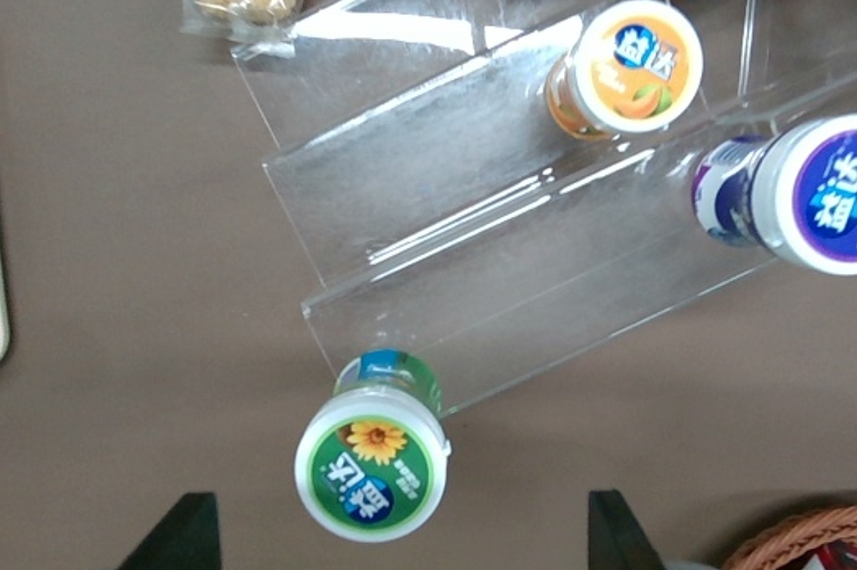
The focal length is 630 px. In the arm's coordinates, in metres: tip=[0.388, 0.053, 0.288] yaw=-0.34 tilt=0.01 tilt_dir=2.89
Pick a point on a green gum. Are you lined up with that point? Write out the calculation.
Green gum: at (370, 461)
Where the gripper would land: (424, 403)
Error right in the image ≈ -0.020 m
Error up in the image ≈ -0.020 m
Image right, in the arm's axes = (cos(yaw), sin(yaw)) = (cos(-0.34), sin(-0.34)) = (0.943, -0.333)
Image up, in the arm's axes = (-sin(yaw), cos(yaw)) = (0.333, 0.943)
Move = error right · image right + error up · image up = -0.020 · (0.943, -0.333) + (-0.020) · (0.333, 0.943) = (-0.026, -0.012) m
Target = tip + move = (0.388, 0.053) + (-0.026, -0.012) = (0.362, 0.041) m
Length of the move = √((-0.026)² + (-0.012)²) = 0.029 m
Lined up (within 0.02 m)? 0.029 ≥ 0.02, so no
